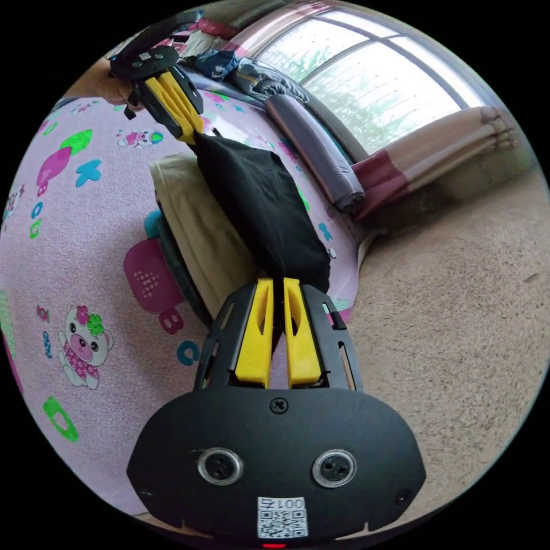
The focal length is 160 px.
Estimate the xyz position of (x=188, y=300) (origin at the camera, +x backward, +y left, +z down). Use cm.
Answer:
(-26.7, 16.0, 3.5)

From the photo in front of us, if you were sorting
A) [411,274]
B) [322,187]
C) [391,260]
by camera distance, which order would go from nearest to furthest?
[411,274] → [391,260] → [322,187]

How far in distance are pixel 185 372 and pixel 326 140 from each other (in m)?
1.155

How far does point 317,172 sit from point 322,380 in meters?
0.958

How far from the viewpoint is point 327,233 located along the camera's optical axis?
66.5 cm

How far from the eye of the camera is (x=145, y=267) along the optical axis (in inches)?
9.13

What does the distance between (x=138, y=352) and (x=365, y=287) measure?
62.7 cm

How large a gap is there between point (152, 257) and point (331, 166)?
881mm

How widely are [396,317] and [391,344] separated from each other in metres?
0.082

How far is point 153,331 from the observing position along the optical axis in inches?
8.42

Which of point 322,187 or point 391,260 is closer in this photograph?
point 391,260

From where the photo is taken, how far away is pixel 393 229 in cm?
104.3

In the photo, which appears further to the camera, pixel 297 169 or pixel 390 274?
pixel 297 169

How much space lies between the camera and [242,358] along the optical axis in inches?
2.58

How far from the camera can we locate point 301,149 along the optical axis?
0.738 metres

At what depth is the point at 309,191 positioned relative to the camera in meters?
0.687

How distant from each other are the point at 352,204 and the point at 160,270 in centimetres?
94.7

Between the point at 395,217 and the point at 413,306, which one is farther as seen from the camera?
the point at 395,217

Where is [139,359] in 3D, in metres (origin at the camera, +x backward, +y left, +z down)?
(-0.184, 0.218, 0.125)

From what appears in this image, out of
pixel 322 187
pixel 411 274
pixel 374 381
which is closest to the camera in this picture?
pixel 374 381

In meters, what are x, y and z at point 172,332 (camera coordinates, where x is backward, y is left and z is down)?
(-0.235, 0.177, 0.088)

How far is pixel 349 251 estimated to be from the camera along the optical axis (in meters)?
0.760

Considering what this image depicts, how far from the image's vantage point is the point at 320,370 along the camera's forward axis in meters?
0.061
